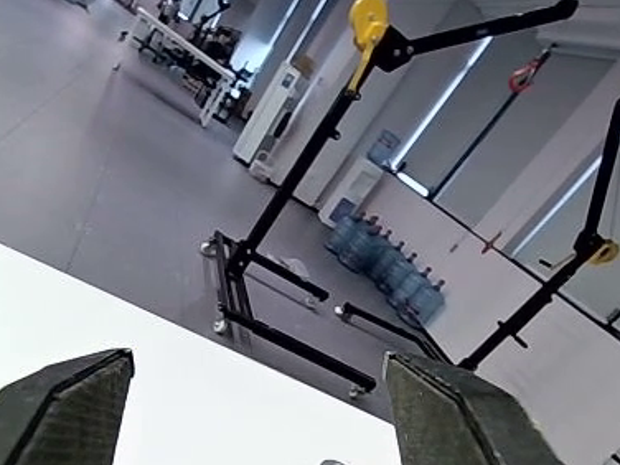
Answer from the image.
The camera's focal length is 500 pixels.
In the actual world, the spot at [46, 350] is how far from the spot at [30, 330]?
=> 2.0 cm
Which object lies further away from the lens, the spot at [324, 460] or the spot at [46, 350]?
=> The spot at [324, 460]
Tell me the distance from the viewpoint to the spot at [533, 447].
=> 6.3 cm
Which is further into the scene, the spot at [30, 330] or the spot at [498, 406]?
=> The spot at [30, 330]
